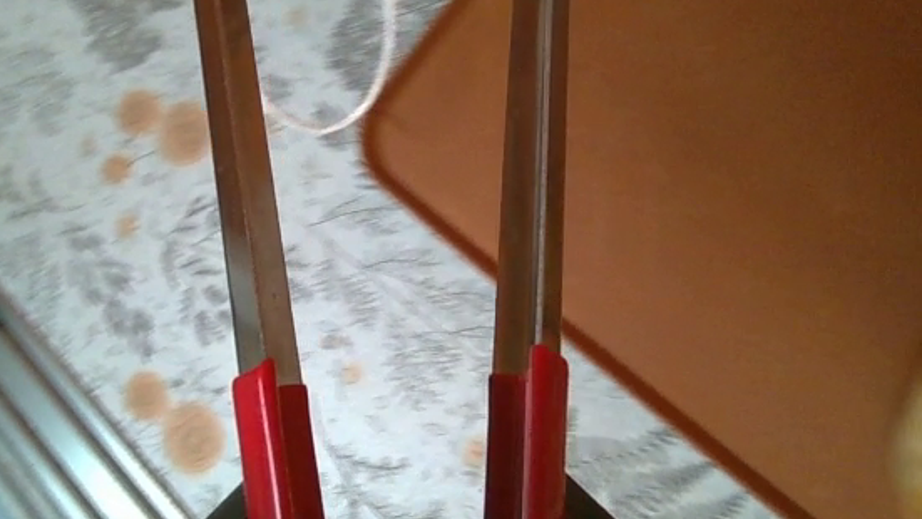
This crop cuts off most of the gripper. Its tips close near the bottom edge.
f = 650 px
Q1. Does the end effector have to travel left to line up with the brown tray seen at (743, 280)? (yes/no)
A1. No.

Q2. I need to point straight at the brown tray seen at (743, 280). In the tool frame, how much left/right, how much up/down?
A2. Right: 15.6 cm, down: 6.0 cm.

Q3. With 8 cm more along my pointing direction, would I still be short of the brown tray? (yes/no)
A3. Yes.

